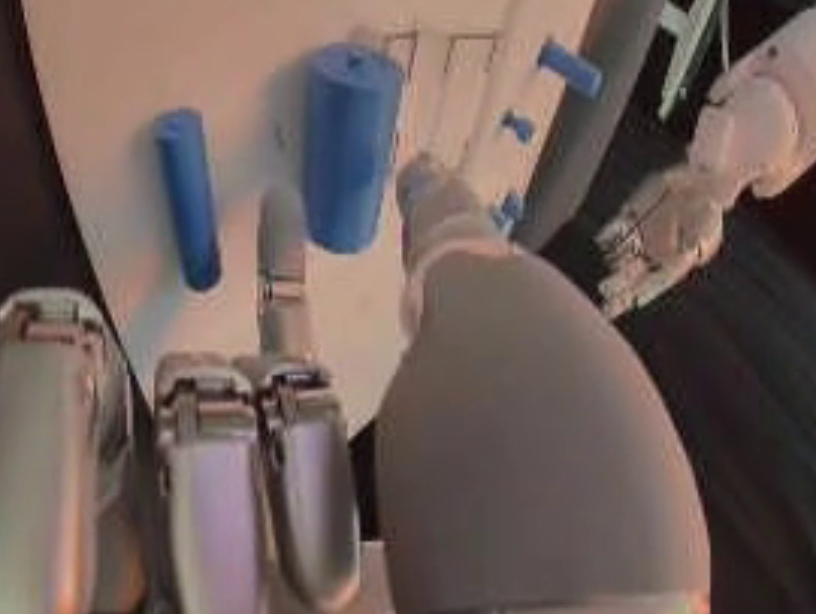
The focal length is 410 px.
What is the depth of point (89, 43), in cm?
8.0
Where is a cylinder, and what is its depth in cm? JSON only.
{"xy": [355, 95], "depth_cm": 12.2}
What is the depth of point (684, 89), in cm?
129.5
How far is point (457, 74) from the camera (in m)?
0.177
